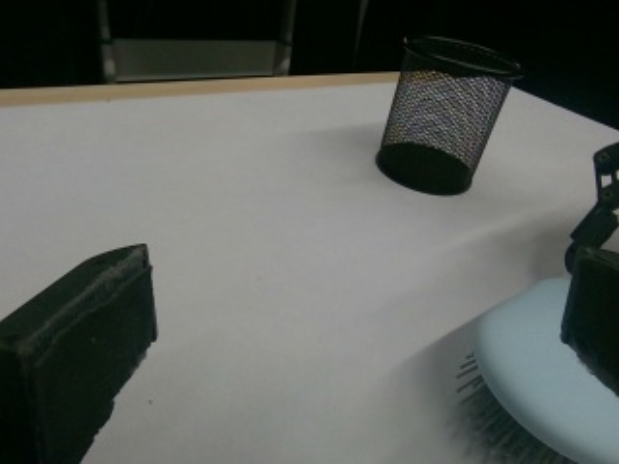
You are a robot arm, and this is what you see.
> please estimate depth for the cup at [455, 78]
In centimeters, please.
The camera is 28.1 centimeters from the cup at [455, 78].
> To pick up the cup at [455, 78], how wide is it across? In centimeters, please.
7.6 centimeters
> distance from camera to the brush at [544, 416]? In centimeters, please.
That's 14.3 centimeters.
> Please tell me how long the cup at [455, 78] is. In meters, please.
It measures roughly 0.121 meters.
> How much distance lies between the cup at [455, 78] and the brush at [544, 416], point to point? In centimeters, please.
Close to 21.7 centimeters.
